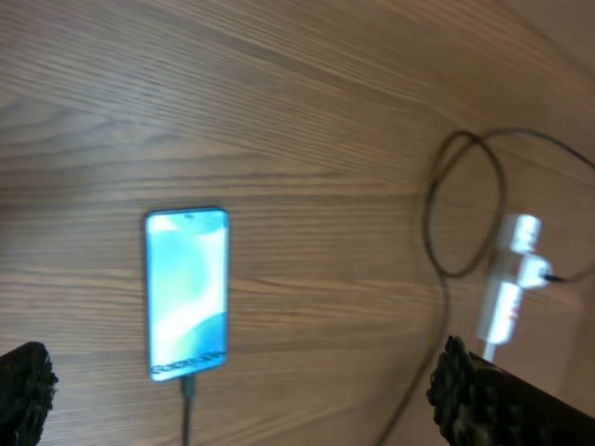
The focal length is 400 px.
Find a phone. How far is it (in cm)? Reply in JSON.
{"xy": [187, 233], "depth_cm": 35.1}
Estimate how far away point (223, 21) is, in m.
0.34
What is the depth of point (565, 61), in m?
0.62
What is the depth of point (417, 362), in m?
0.58
